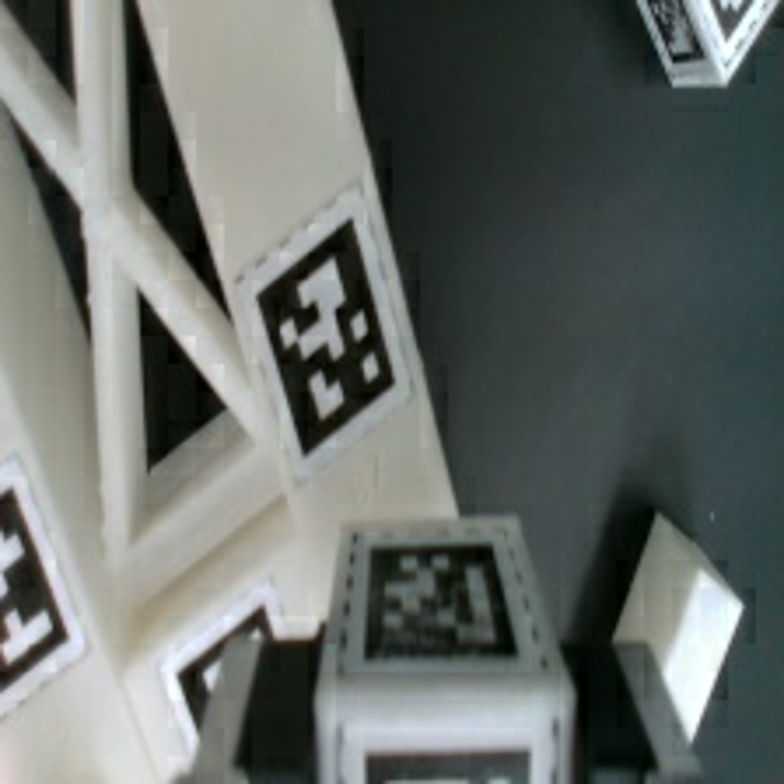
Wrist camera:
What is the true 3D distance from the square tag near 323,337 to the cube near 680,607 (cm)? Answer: It comes to 15.9 cm.
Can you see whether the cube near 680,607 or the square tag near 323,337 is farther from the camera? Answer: the cube
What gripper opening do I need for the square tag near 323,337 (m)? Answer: Looks like 0.026 m.
